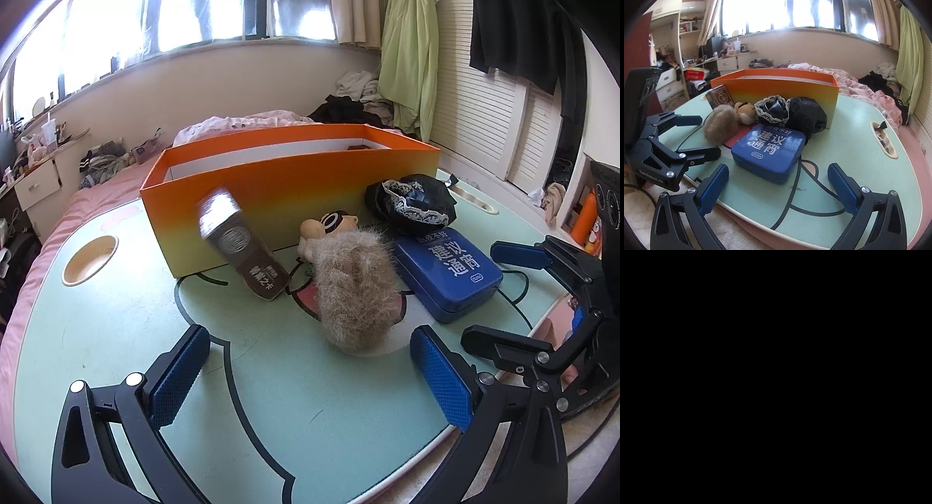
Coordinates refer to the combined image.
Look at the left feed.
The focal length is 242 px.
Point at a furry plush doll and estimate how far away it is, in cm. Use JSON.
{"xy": [355, 287], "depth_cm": 8.5}
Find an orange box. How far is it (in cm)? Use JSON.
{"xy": [271, 190], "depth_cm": 12.0}
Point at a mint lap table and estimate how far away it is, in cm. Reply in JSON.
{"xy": [116, 317], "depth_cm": 10.8}
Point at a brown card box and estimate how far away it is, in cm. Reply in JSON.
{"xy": [240, 248], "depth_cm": 9.6}
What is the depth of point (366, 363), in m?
0.09
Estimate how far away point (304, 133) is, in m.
0.21
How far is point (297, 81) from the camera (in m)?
0.87
